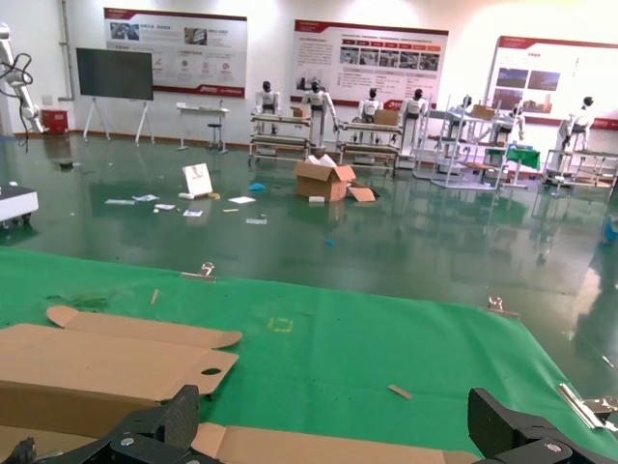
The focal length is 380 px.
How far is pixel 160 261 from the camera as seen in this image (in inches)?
95.65

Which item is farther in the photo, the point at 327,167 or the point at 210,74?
the point at 210,74

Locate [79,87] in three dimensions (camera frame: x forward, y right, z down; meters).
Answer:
(5.506, -3.404, -2.161)

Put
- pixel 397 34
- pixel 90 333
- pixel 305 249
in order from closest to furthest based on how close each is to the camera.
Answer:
1. pixel 90 333
2. pixel 305 249
3. pixel 397 34

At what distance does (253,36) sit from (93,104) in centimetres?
273.2

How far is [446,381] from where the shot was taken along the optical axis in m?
0.524

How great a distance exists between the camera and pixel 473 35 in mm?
4170

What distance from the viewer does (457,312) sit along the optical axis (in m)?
0.712

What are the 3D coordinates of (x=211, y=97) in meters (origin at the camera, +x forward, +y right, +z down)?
(5.074, -1.333, -1.847)

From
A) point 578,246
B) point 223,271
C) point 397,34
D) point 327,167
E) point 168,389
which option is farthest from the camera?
point 397,34

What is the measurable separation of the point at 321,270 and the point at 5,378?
2.019 metres

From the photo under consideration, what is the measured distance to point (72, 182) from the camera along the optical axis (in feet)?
12.782

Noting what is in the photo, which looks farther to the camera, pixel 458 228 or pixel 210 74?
pixel 210 74

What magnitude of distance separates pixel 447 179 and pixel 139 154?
13.173 ft

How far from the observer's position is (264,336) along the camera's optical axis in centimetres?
58.9

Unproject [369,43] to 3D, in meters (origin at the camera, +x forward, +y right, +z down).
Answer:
(4.401, 0.682, -2.239)

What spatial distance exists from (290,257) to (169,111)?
3.872m

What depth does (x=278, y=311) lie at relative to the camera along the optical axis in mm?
665

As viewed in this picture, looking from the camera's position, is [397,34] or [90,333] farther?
[397,34]

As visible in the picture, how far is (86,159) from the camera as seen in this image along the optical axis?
469.9cm

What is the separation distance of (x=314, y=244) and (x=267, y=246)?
1.113ft

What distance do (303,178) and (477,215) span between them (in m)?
1.749

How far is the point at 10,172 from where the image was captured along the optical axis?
3901mm
